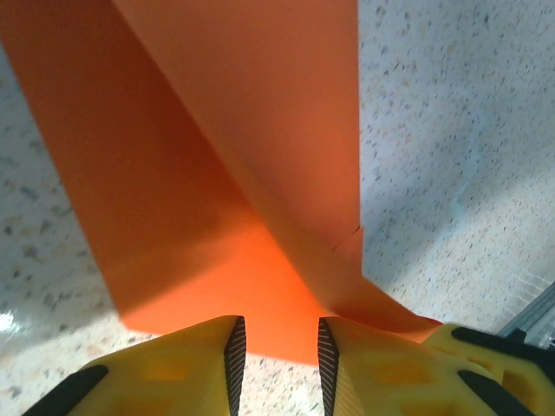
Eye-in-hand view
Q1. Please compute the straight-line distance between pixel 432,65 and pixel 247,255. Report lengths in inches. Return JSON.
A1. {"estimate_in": 4.3}

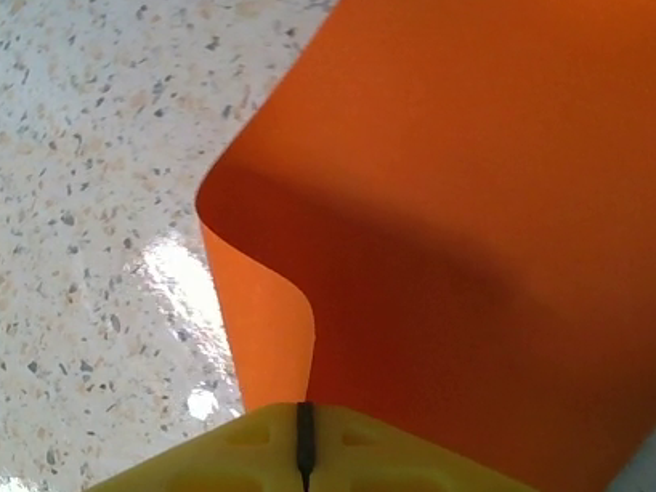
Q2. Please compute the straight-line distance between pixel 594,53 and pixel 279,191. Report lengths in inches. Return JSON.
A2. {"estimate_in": 2.6}

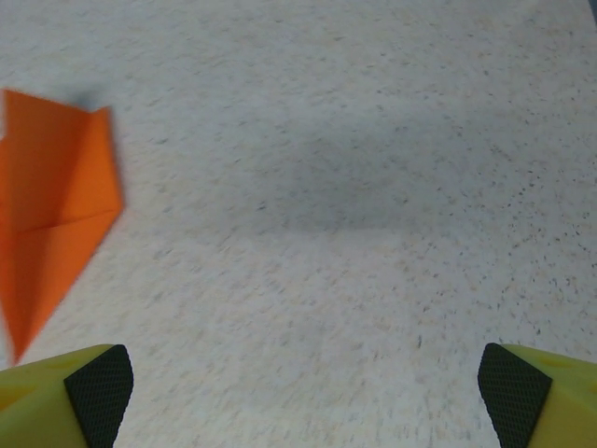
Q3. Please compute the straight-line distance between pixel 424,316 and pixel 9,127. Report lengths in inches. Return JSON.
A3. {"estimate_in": 12.5}

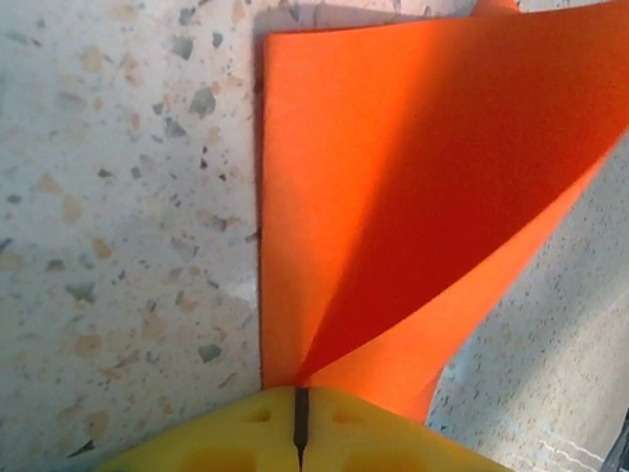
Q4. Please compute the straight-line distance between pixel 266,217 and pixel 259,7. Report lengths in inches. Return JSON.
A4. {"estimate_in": 1.1}

